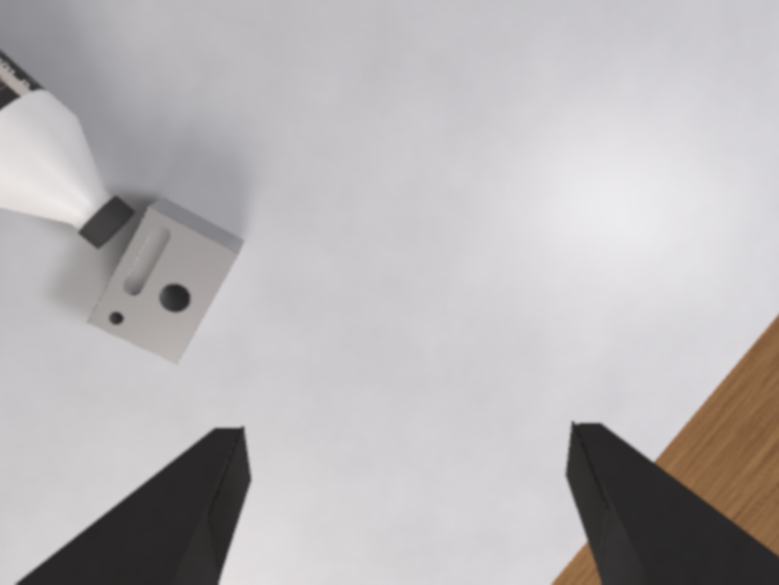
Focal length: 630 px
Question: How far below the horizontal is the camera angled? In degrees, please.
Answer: 73°

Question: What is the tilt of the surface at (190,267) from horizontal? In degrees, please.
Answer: 0°

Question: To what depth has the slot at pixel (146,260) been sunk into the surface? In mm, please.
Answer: 6 millimeters

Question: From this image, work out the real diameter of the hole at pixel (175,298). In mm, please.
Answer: 18 millimeters

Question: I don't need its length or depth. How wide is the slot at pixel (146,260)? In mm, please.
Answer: 10 millimeters

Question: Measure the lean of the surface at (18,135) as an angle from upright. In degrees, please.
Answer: 65°

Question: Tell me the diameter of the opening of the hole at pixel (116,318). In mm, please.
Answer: 8 millimeters

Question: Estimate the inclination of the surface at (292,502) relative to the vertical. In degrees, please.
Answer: 90°

